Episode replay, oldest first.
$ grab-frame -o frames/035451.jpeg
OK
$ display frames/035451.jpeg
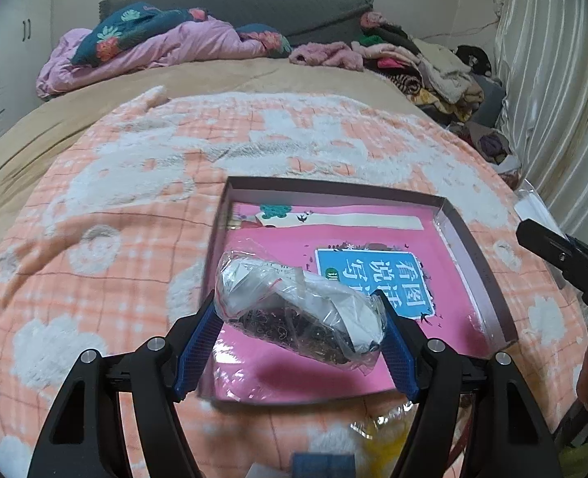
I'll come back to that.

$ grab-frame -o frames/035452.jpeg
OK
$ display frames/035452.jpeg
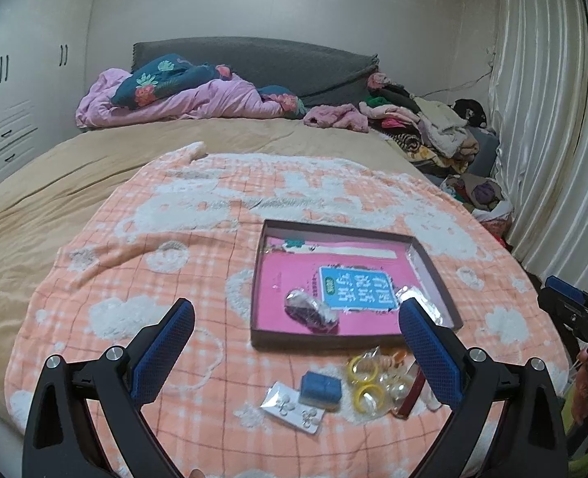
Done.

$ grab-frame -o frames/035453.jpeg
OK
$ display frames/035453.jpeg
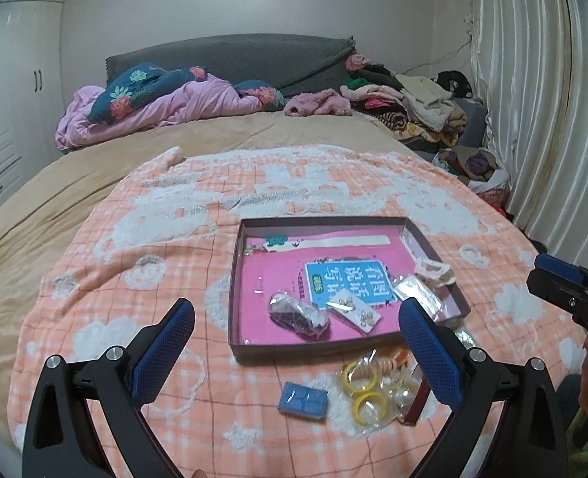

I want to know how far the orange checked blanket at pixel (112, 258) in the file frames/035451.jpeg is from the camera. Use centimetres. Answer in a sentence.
The camera sees the orange checked blanket at pixel (112, 258) in the file frames/035451.jpeg at a depth of 21.8 cm.
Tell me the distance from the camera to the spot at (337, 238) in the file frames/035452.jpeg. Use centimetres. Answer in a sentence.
The camera sees the spot at (337, 238) in the file frames/035452.jpeg at a depth of 47.2 cm.
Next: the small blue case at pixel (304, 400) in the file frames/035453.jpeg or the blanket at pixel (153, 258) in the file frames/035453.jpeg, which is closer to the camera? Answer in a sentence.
Depth-wise, of the small blue case at pixel (304, 400) in the file frames/035453.jpeg and the blanket at pixel (153, 258) in the file frames/035453.jpeg, the nearer is the small blue case.
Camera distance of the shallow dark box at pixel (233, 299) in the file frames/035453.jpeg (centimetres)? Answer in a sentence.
Measured from the camera, the shallow dark box at pixel (233, 299) in the file frames/035453.jpeg is 29.3 cm away.
